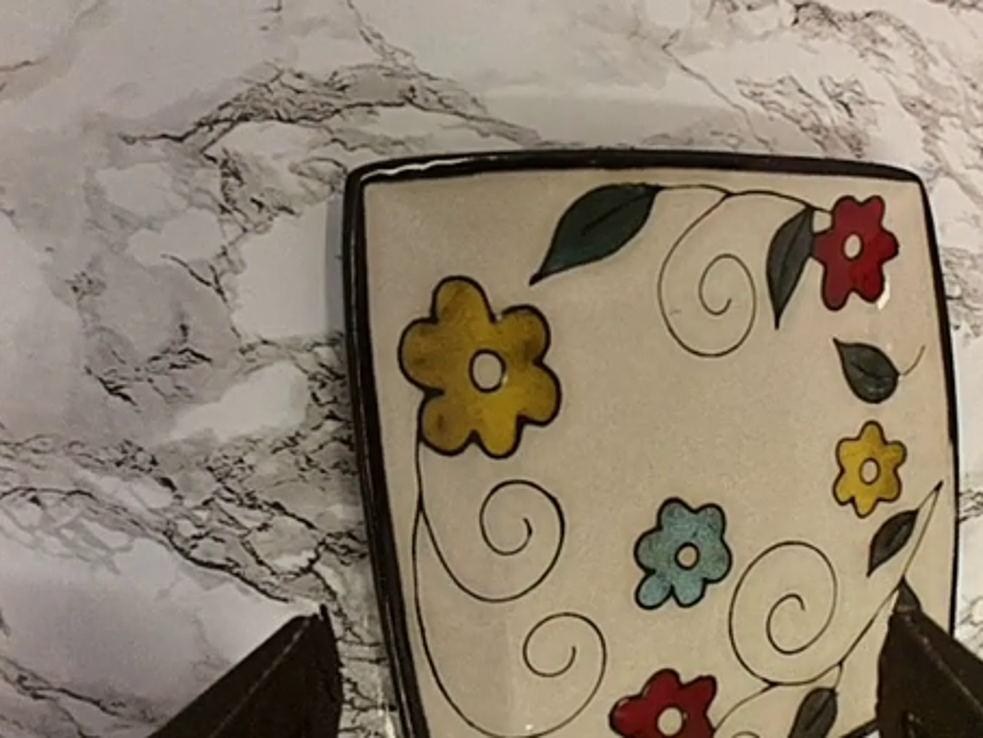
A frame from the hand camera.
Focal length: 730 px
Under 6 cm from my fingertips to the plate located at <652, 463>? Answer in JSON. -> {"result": false}
